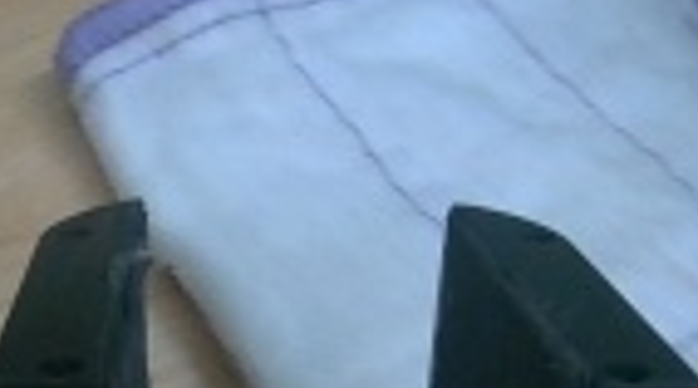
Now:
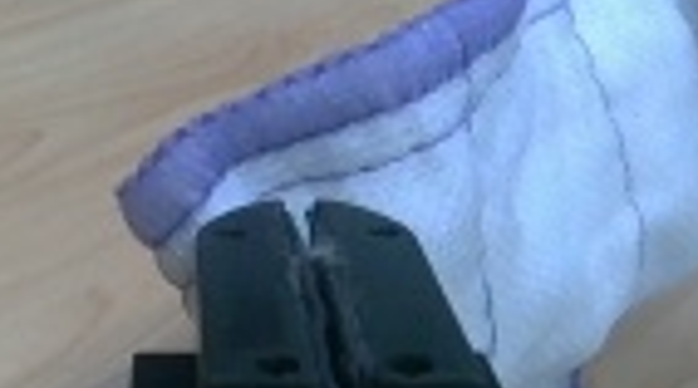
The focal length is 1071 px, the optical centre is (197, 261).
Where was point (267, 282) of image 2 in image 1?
on the gripper
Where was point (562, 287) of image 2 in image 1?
moved
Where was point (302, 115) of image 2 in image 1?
moved
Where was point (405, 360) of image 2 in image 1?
on the gripper
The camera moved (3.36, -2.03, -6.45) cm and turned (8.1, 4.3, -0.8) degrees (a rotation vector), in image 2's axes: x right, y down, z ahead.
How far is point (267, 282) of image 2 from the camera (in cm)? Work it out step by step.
Same point in image 1: it moves with the camera, so can't triangulate
Depth: about 8.9 cm
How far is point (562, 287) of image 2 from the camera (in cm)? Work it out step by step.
Same point in image 1: it moved, so can't triangulate
Depth: about 13.3 cm
